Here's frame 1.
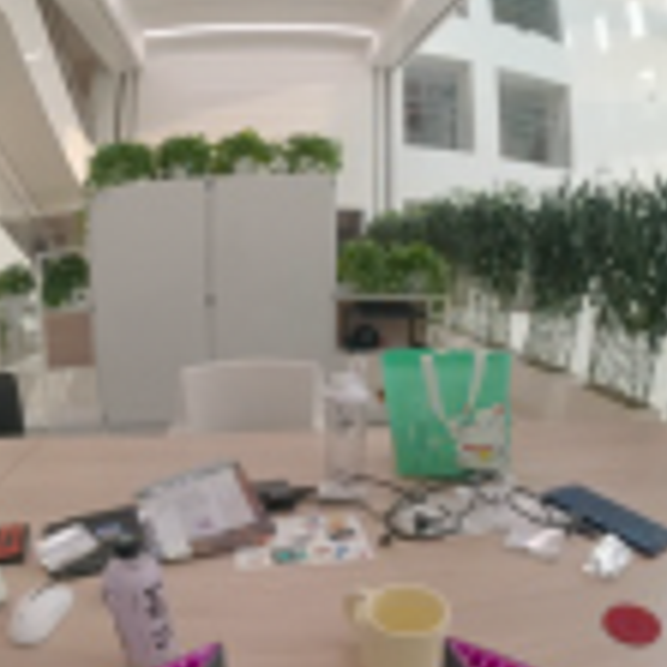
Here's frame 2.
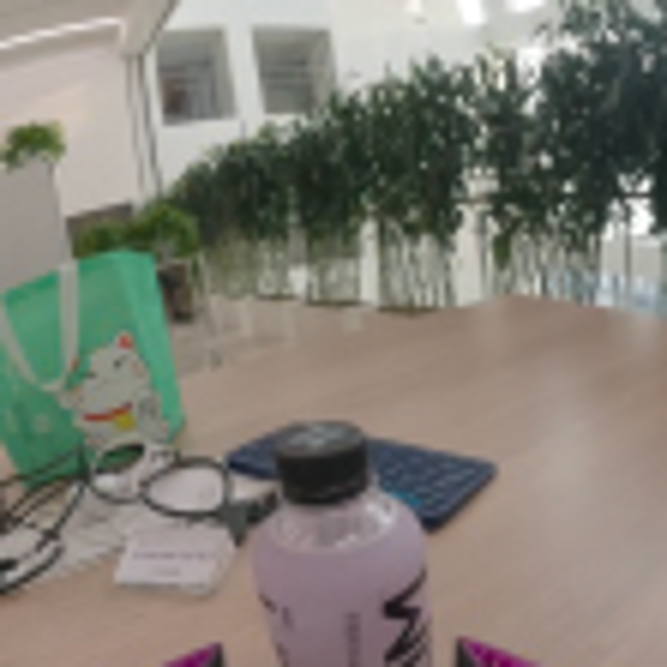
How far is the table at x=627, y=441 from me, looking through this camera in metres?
0.49 m
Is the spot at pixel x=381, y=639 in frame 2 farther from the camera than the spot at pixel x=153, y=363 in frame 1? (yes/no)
no
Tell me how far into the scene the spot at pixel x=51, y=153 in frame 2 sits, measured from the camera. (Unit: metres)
2.69 m
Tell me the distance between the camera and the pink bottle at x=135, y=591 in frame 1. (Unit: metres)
0.45 m
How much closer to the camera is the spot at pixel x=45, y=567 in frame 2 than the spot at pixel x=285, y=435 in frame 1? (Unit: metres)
0.94 m
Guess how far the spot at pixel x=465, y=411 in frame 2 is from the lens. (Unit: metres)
0.64 m
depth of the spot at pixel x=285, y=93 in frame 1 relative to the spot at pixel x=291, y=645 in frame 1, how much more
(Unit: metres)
7.52 m
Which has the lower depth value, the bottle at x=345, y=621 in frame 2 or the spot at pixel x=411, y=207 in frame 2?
the bottle at x=345, y=621 in frame 2
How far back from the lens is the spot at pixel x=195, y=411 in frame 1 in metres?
1.41 m
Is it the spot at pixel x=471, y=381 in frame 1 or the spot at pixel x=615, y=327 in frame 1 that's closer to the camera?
the spot at pixel x=471, y=381 in frame 1
